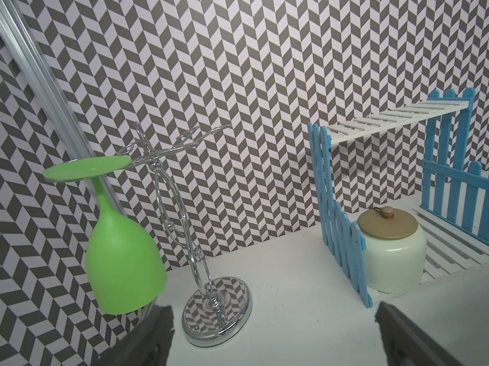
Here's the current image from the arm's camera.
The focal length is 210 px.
- How wide does the brown lid measure? (in m)
- roughly 0.058 m
